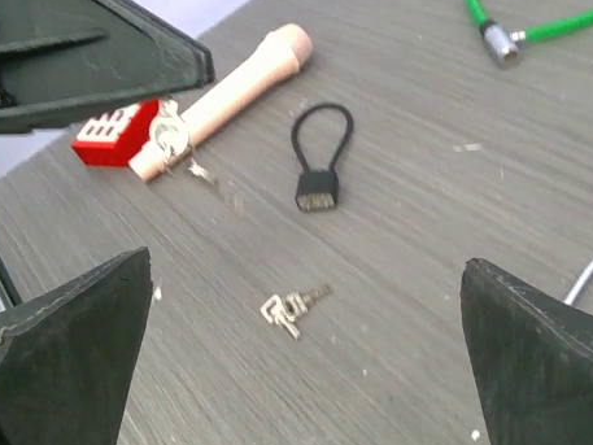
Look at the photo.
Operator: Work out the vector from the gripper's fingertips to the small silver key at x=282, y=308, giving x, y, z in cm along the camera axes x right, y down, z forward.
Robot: (-1.9, 6.1, 27.9)
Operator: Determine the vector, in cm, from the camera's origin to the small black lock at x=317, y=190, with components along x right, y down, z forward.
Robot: (0.5, -1.3, 47.4)
